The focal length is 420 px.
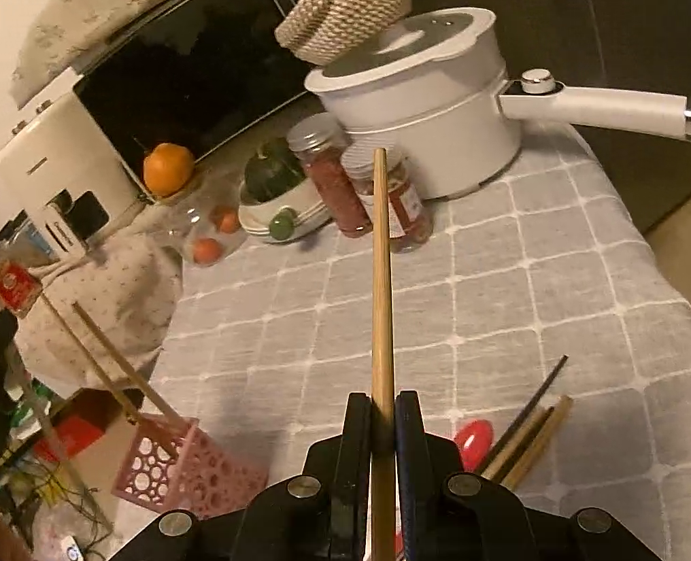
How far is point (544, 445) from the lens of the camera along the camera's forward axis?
24.6cm

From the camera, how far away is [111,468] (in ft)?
2.91

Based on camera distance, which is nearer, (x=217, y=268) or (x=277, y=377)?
(x=277, y=377)

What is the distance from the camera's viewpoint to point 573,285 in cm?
32.1

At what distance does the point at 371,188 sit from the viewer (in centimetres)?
39.9

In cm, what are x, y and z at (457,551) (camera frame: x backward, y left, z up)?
(-6.3, -2.0, -5.0)

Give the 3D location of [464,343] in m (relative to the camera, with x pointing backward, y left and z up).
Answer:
(-0.339, -0.099, -0.053)

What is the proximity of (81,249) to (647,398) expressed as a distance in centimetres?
80.4

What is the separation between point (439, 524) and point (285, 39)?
0.50 metres

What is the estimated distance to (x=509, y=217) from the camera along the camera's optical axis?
40.9cm

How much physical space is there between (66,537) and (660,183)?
1.53 m

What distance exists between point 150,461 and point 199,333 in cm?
23.4

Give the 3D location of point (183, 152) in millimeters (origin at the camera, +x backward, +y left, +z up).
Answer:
(-543, 230, 180)

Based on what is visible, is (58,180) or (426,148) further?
(58,180)

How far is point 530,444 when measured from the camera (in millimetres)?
251

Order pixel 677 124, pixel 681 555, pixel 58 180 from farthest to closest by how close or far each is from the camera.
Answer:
pixel 58 180
pixel 677 124
pixel 681 555

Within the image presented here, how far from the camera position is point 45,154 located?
22.77 inches

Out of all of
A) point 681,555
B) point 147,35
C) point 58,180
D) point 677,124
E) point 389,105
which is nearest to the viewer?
point 681,555

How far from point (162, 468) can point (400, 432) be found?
0.30m

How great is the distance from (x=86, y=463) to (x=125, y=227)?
2.401ft

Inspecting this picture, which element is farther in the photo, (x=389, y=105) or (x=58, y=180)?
(x=58, y=180)

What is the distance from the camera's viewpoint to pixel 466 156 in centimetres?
42.6

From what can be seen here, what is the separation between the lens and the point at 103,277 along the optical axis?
0.69 metres
